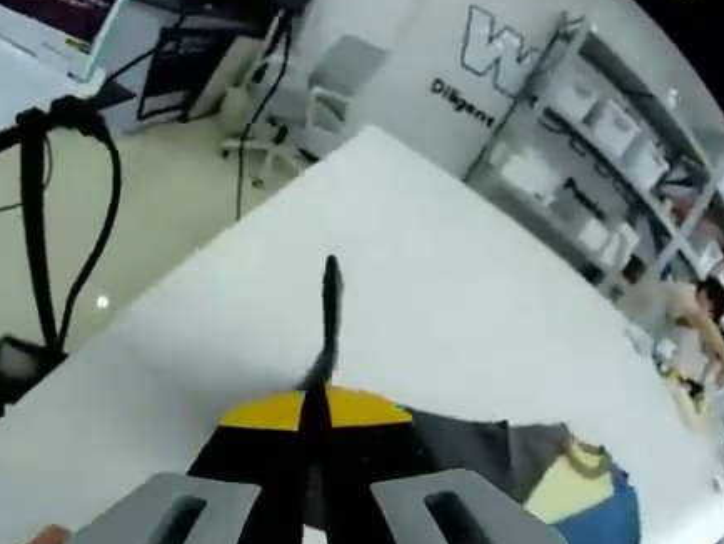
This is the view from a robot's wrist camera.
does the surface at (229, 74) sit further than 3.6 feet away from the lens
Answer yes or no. yes
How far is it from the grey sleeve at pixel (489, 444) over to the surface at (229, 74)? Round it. 8 feet
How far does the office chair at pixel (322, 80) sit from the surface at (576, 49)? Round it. 5 feet
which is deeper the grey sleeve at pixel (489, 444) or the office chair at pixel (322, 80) the office chair
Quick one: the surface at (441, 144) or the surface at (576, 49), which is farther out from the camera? the surface at (441, 144)
